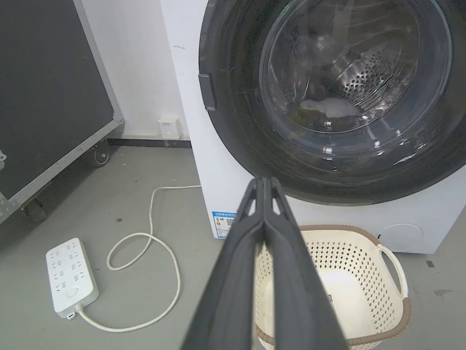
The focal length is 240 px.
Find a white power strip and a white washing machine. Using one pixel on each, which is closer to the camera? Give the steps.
White power strip: pixel (71, 277), depth ≈ 61.3 cm
White washing machine: pixel (349, 95), depth ≈ 44.7 cm
Compare the depths: 44.7 < 61.3
Closer to the camera: white washing machine
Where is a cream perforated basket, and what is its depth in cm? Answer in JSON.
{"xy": [371, 305], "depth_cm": 52.6}
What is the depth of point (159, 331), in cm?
52.9
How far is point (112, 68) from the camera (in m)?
1.004
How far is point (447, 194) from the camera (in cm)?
50.1
